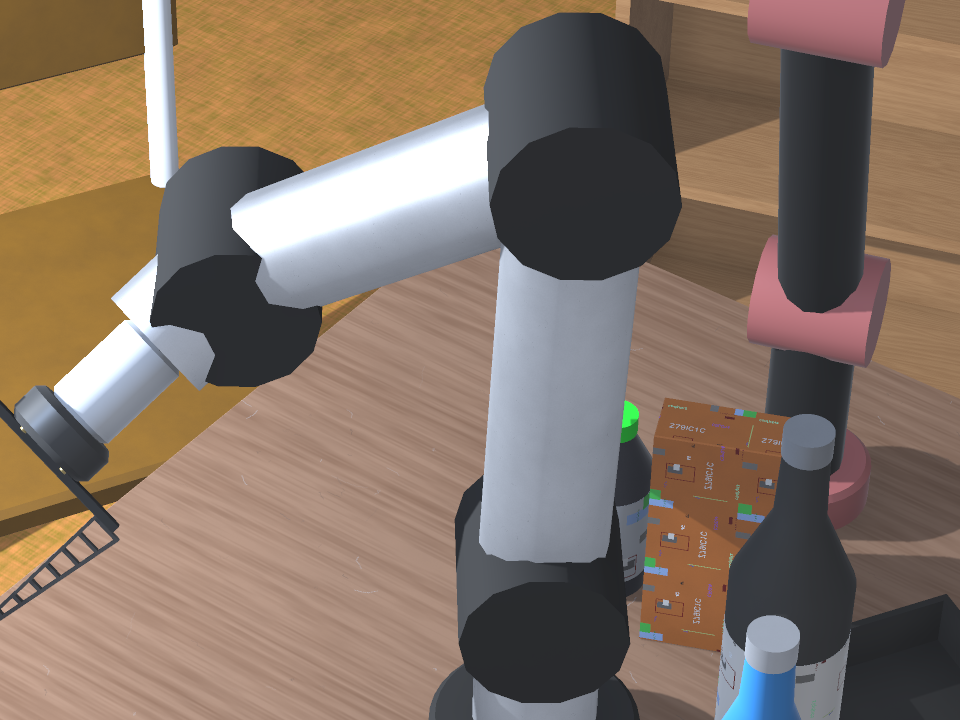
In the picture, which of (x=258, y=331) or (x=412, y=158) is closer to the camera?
(x=412, y=158)

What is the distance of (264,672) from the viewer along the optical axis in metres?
2.05

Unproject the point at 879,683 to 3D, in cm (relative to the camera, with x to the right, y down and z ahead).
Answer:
(26.2, 21.2, 205.3)

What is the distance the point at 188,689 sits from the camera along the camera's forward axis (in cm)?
204.0

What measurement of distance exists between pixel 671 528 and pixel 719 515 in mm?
35

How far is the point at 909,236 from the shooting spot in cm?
305.3

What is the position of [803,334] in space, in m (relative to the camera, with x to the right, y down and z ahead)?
(0.214, -0.017, 2.070)

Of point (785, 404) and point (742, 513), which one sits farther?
point (785, 404)

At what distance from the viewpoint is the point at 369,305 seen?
7.741ft

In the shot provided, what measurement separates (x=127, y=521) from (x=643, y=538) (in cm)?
36.1

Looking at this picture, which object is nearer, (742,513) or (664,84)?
(664,84)

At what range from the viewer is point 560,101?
164.9cm

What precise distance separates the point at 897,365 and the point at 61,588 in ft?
4.42

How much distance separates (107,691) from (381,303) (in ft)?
1.47

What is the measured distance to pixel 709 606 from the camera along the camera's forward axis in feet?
6.74

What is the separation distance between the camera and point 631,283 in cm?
173.9

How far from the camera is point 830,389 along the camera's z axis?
6.924 ft

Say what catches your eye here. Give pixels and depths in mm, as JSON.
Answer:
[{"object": "bottle", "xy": [795, 577], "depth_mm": 1825}]
